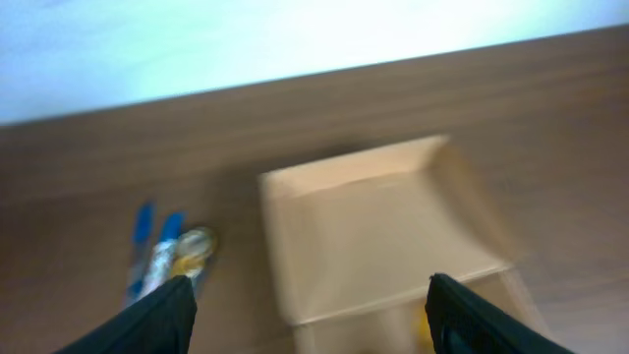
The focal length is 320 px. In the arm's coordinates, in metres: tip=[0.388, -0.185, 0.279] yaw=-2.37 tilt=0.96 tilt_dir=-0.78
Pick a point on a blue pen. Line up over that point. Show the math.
Blue pen: pixel (144, 214)
Going straight down, the gripper lands at: (317, 331)
Error right in the image ≈ -0.229 m
Error up in the image ≈ 0.142 m
Image right, in the arm's axes = (cos(yaw), sin(yaw)) = (cos(-2.37), sin(-2.37)) = (-0.717, -0.697)
Image up, in the arm's axes = (-sin(yaw), cos(yaw)) = (0.697, -0.717)
Move = error right × image right + error up × image up = -0.229 × (-0.717, -0.697) + 0.142 × (0.697, -0.717) = (0.263, 0.058) m
Goal = tip + move = (0.388, -0.185) + (0.263, 0.058) = (0.651, -0.127) m
Length of the move = √(0.263² + 0.058²) = 0.269 m
Lined up before the move (within 0.02 m)? 0.269 ≥ 0.02, so no
